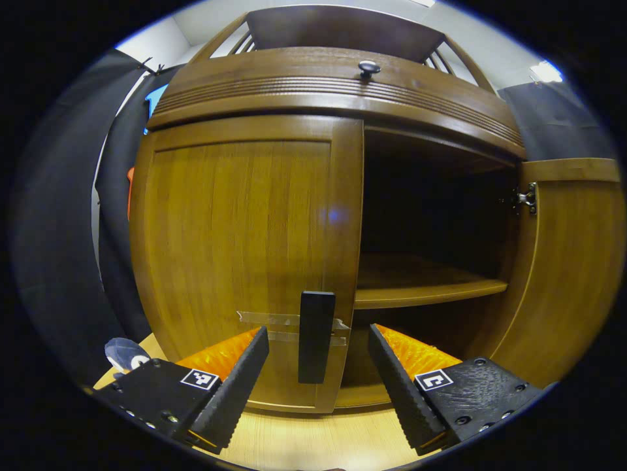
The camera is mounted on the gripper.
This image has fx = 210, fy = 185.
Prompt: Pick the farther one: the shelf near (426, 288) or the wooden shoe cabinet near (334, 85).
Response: shelf

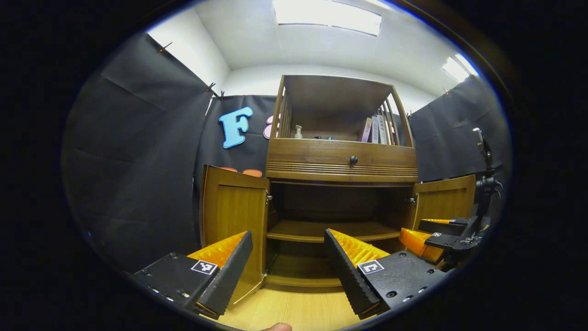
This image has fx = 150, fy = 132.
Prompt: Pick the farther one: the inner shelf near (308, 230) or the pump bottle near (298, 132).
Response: pump bottle

